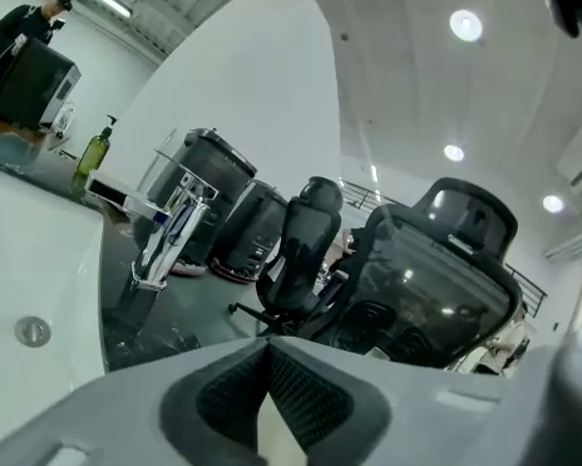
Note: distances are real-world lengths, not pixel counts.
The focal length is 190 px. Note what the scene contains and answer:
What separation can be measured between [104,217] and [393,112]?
5418mm

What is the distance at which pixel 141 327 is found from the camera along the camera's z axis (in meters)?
0.17

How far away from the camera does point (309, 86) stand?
7.968ft

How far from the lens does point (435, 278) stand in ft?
1.51

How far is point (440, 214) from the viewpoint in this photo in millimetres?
460

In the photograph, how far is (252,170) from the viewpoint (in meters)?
1.40

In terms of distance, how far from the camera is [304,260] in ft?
3.56

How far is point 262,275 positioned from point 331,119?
317.8 centimetres

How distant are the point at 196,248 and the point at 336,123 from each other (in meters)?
3.36

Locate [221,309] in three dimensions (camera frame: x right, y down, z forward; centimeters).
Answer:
(-52.8, 58.7, 131.2)

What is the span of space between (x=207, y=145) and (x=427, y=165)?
19.398 ft

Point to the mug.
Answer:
(280,440)

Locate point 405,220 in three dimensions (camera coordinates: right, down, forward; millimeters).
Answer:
(323, -39, 501)

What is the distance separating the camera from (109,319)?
0.14m

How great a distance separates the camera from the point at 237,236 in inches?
73.04

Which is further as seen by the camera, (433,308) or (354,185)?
(354,185)

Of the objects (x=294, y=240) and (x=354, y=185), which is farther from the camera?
(x=354, y=185)

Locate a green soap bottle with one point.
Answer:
[93,153]

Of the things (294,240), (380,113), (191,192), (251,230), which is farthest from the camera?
(380,113)
